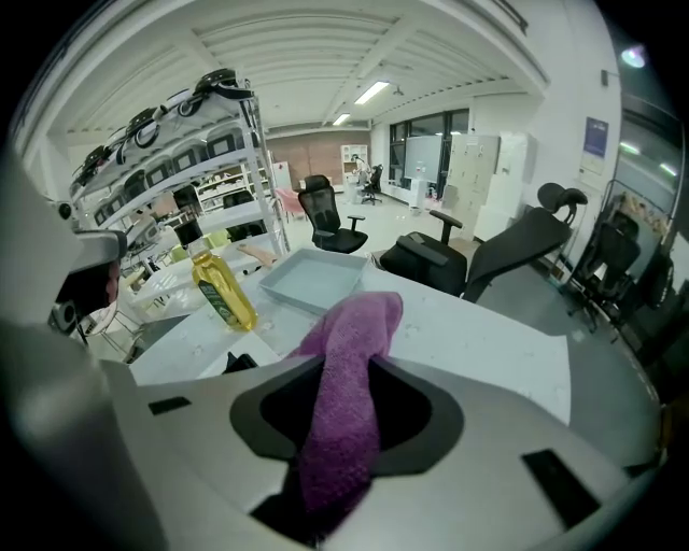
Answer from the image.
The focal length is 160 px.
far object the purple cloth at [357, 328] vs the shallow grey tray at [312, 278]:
shallow grey tray
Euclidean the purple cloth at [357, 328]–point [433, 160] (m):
4.73
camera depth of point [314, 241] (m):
1.84
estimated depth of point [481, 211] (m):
1.95
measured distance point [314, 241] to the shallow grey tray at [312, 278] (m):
1.56
